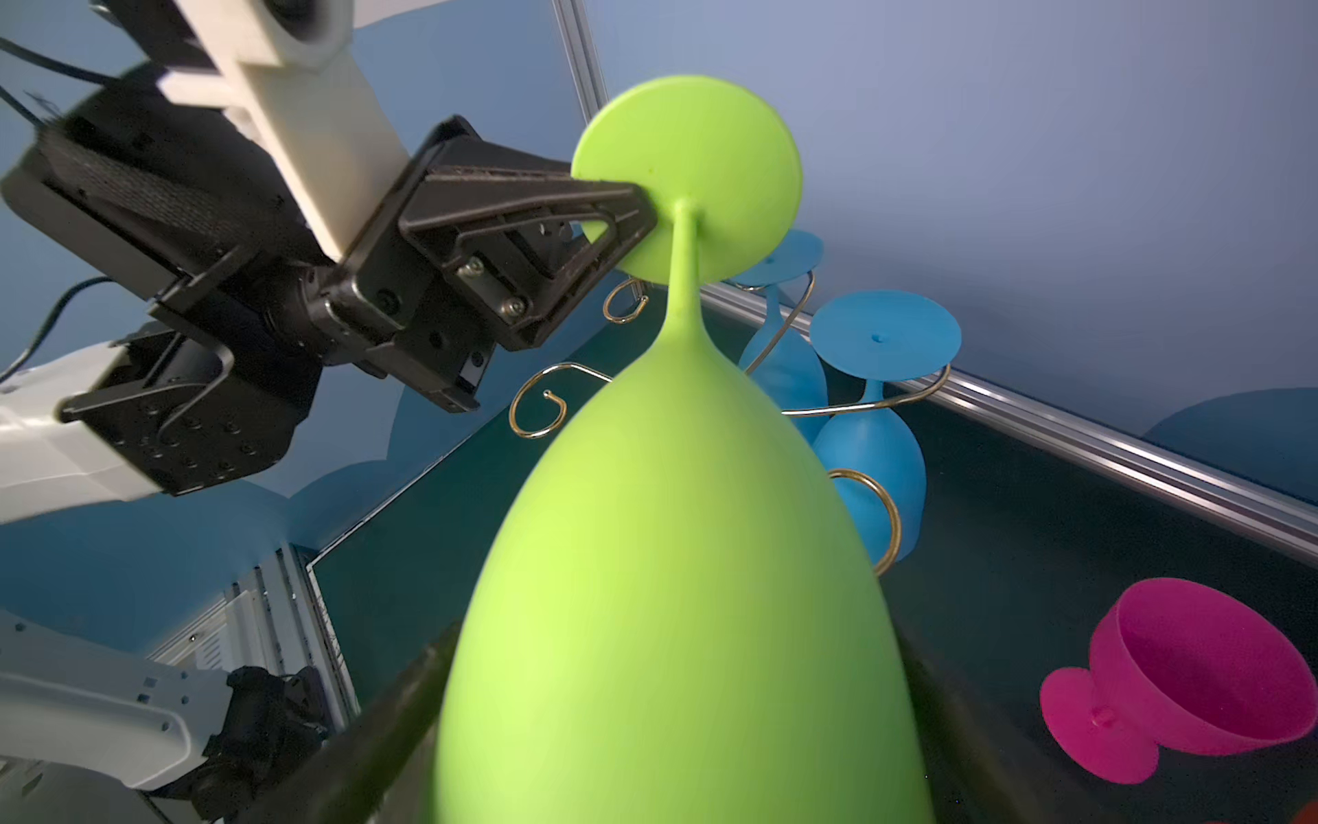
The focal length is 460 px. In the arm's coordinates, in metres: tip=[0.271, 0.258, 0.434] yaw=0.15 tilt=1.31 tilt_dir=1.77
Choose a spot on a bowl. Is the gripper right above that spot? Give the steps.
Bowl: pixel (1209, 673)
Going straight down, the gripper lands at: (658, 643)
Error right in the image ≈ 0.314 m
Error up in the image ≈ 0.065 m, ignoring height (the point only appears below the landing spot because of the viewpoint)
Image right, in the arm's axes = (cos(yaw), sin(yaw)) = (cos(0.15), sin(0.15)) = (0.989, 0.149)
Image up, in the arm's axes = (-sin(yaw), cos(yaw)) = (-0.149, 0.989)
Move = error right · image right + error up · image up = 0.314 · (0.989, 0.149) + 0.065 · (-0.149, 0.989) = (0.301, 0.111) m
Target = tip + move = (0.271, 0.258) + (0.301, 0.111) = (0.572, 0.369) m
Length of the move = √(0.301² + 0.111²) = 0.321 m
Lined up (within 0.02 m)? 0.321 ≥ 0.02, so no
